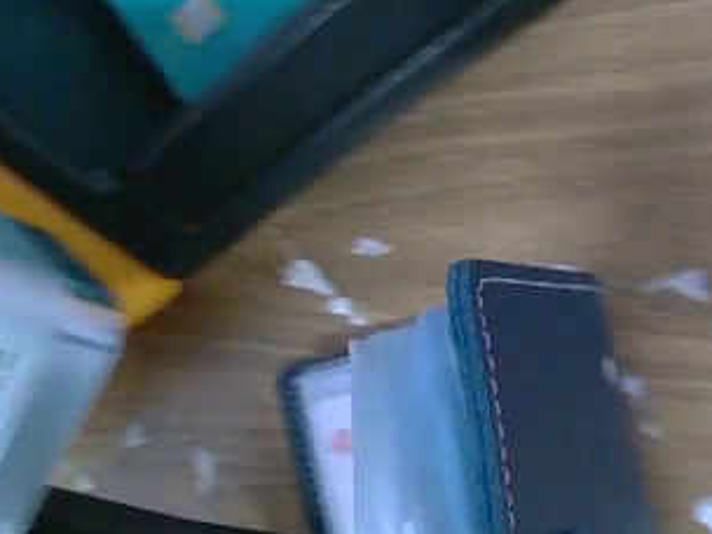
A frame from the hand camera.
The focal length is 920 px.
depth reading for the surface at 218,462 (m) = 0.240
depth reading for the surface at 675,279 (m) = 0.179
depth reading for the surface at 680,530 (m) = 0.177
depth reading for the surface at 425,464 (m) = 0.122
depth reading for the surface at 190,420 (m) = 0.245
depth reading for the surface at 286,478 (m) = 0.229
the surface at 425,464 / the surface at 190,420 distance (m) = 0.134
